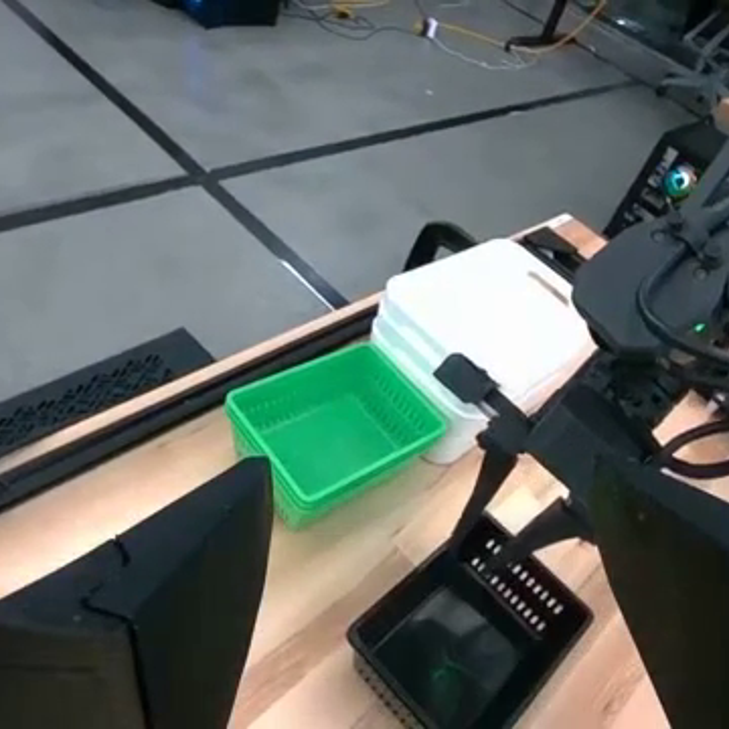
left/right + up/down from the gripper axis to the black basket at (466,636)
The gripper should go 6.1 centimeters right and 30.1 centimeters down.
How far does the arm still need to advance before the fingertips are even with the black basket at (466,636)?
29.8 centimeters forward.
